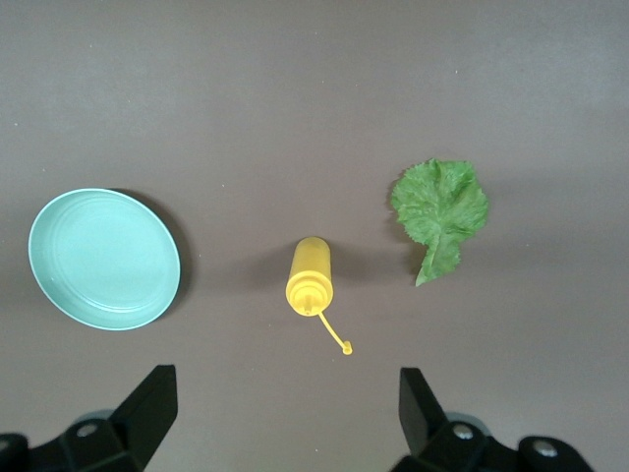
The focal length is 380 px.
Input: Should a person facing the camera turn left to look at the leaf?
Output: yes
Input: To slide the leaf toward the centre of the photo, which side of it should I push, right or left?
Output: right
